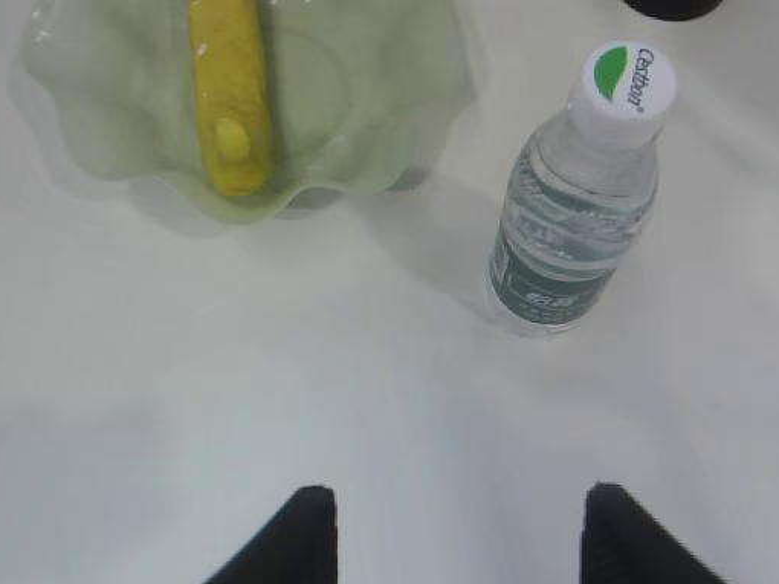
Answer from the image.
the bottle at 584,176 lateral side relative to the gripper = right
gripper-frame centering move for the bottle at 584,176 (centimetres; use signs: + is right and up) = [4.5, 3.1]
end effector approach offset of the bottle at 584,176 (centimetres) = 17.1
